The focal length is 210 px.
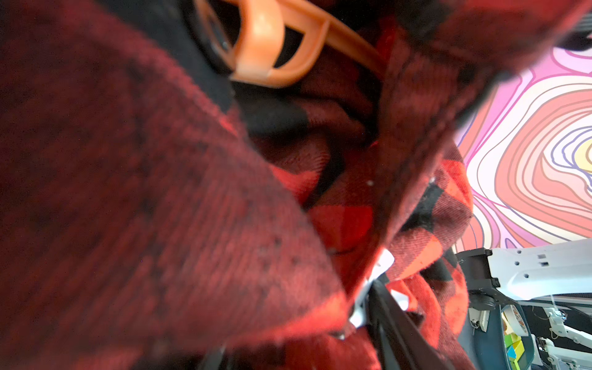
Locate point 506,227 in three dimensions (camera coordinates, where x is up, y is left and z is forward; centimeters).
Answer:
(-11.9, -58.5, 57.8)

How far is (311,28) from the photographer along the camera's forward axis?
7.1 centimetres

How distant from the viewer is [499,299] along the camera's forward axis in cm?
32.8

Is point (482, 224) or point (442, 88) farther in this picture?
point (482, 224)

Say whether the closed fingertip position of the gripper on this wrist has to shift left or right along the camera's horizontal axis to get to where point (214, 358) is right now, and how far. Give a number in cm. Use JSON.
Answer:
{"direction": "left", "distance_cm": 2.4}

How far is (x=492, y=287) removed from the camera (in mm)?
318

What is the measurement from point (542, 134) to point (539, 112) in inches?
2.00

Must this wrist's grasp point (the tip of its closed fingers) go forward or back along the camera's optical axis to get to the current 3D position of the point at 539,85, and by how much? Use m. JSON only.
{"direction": "forward", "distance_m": 0.371}

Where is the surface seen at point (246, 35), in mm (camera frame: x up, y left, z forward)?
(38, 14, 58)

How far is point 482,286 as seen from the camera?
0.328 metres

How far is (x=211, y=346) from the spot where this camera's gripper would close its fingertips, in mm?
49

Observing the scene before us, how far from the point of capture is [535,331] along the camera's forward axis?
735 millimetres

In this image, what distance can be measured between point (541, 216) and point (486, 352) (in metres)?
0.378

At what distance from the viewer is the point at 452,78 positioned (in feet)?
0.183

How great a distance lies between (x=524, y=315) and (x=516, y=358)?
0.540ft

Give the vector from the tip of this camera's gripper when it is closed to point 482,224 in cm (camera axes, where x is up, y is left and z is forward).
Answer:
(-6.7, -54.7, 51.5)

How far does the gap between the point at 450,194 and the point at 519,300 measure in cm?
38.0

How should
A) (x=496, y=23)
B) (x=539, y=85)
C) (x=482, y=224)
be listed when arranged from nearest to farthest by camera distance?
(x=496, y=23)
(x=539, y=85)
(x=482, y=224)

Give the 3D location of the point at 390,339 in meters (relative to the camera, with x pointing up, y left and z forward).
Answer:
(-0.045, -0.029, 0.063)

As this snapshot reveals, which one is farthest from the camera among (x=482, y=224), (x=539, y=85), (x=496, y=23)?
(x=482, y=224)

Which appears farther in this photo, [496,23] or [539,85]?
[539,85]

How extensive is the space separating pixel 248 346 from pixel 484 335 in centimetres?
85.8

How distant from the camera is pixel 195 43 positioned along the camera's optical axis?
0.053 metres

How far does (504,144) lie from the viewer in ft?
1.735

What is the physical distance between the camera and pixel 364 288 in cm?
7.9

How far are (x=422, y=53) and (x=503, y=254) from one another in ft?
1.383
